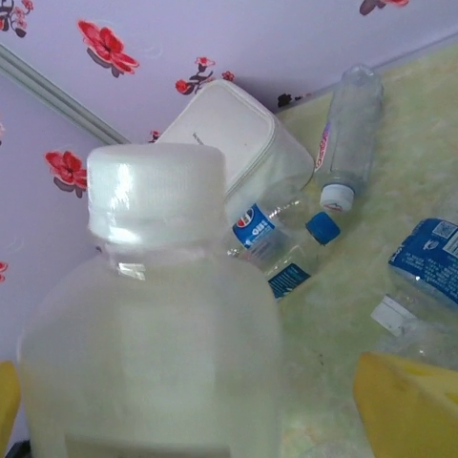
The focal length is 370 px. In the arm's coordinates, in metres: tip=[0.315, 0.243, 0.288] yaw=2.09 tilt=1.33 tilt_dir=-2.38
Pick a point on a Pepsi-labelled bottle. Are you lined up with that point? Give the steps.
Pepsi-labelled bottle: pixel (257, 224)
Going straight down, the gripper lands: right of the picture
Error right in the picture ~ -0.081 m
Error up in the picture ~ 0.265 m
Picture right, in the arm's axes = (cos(yaw), sin(yaw)) = (cos(2.09), sin(2.09)) = (-0.496, 0.868)
Picture up, in the arm's axes = (-sin(yaw), cos(yaw)) = (-0.868, -0.496)
Move = error right * picture right + error up * picture up = -0.081 * (-0.496, 0.868) + 0.265 * (-0.868, -0.496) = (-0.190, -0.202) m
Target = tip + move = (0.315, 0.243) + (-0.190, -0.202) = (0.125, 0.041) m
Distance to move = sqrt((-0.190)**2 + (-0.202)**2) = 0.277 m
Lined up (within 0.02 m)? 0.277 >= 0.02, so no
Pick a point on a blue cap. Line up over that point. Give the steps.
Blue cap: pixel (321, 228)
Going straight down, the gripper lands: right of the picture
Error right in the picture ~ -0.021 m
Error up in the picture ~ 0.227 m
Picture right, in the arm's axes = (cos(yaw), sin(yaw)) = (cos(2.09), sin(2.09)) = (-0.496, 0.868)
Picture up, in the arm's axes = (-sin(yaw), cos(yaw)) = (-0.868, -0.496)
Move = error right * picture right + error up * picture up = -0.021 * (-0.496, 0.868) + 0.227 * (-0.868, -0.496) = (-0.187, -0.131) m
Target = tip + move = (0.315, 0.243) + (-0.187, -0.131) = (0.128, 0.112) m
Distance to move = sqrt((-0.187)**2 + (-0.131)**2) = 0.228 m
Lined up before the move (within 0.02 m)? 0.228 >= 0.02, so no
